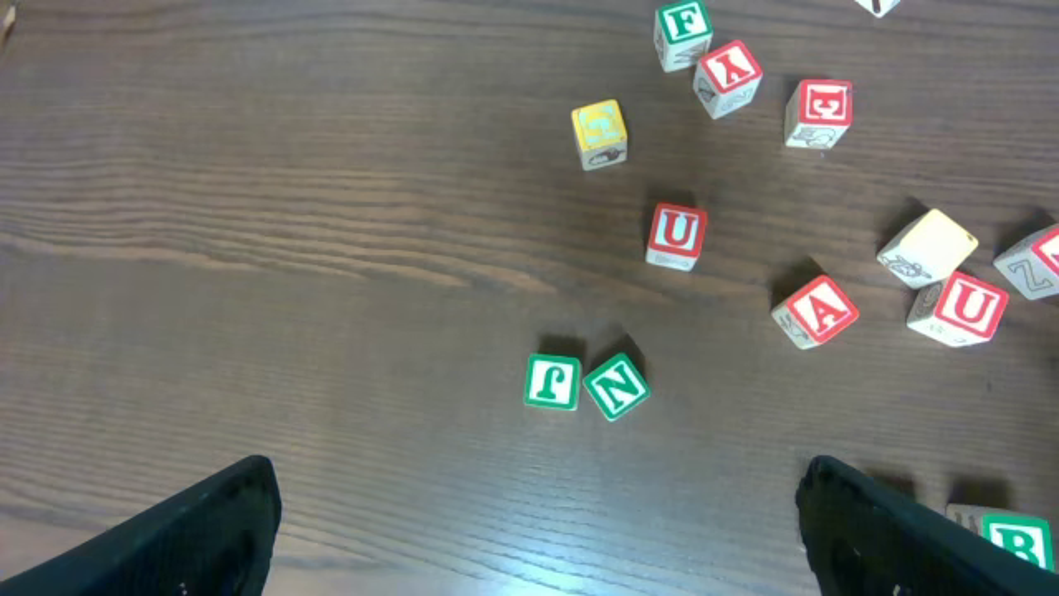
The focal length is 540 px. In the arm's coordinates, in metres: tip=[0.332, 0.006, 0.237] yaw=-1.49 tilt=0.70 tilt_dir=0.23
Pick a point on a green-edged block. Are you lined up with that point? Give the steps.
Green-edged block: at (616, 386)
Where the gripper would land, going straight down: (580, 445)
Gap right in the image ~ 0.022 m
Gap up in the image ~ 0.034 m
Image right, in the arm's axes = (cos(yaw), sin(yaw)) = (cos(-1.49), sin(-1.49)) = (0.081, -0.997)
Image up, in the arm's axes = (-sin(yaw), cos(yaw)) = (0.997, 0.081)
Move = gap right * image right + gap up * image up = 0.022 * (0.081, -0.997) + 0.034 * (0.997, 0.081) = (0.036, -0.019) m
Target = tip + move = (0.332, 0.006) + (0.036, -0.019) = (0.368, -0.013) m
Length of the move = sqrt(0.036**2 + (-0.019)**2) = 0.041 m
Lined up (within 0.02 m)? 0.041 >= 0.02, so no
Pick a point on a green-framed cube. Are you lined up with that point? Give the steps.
Green-framed cube: at (674, 58)
Where the gripper would land, going straight down: (580, 445)
Gap right in the image ~ 0.067 m
Gap up in the image ~ 0.254 m
Image right, in the arm's axes = (cos(yaw), sin(yaw)) = (cos(-1.49), sin(-1.49)) = (0.081, -0.997)
Image up, in the arm's axes = (-sin(yaw), cos(yaw)) = (0.997, 0.081)
Move = gap right * image right + gap up * image up = 0.067 * (0.081, -0.997) + 0.254 * (0.997, 0.081) = (0.259, -0.046) m
Target = tip + move = (0.332, 0.006) + (0.259, -0.046) = (0.591, -0.040) m
Length of the move = sqrt(0.259**2 + (-0.046)**2) = 0.263 m
Lined up (within 0.02 m)? 0.263 >= 0.02, so no
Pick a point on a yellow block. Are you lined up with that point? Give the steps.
Yellow block: at (598, 118)
Where the gripper would land, going straight down: (580, 445)
Gap right in the image ~ 0.014 m
Gap up in the image ~ 0.203 m
Image right, in the arm's axes = (cos(yaw), sin(yaw)) = (cos(-1.49), sin(-1.49)) = (0.081, -0.997)
Image up, in the arm's axes = (-sin(yaw), cos(yaw)) = (0.997, 0.081)
Move = gap right * image right + gap up * image up = 0.014 * (0.081, -0.997) + 0.203 * (0.997, 0.081) = (0.204, 0.002) m
Target = tip + move = (0.332, 0.006) + (0.204, 0.002) = (0.536, 0.008) m
Length of the move = sqrt(0.204**2 + 0.002**2) = 0.204 m
Lined up (within 0.02 m)? 0.204 >= 0.02, so no
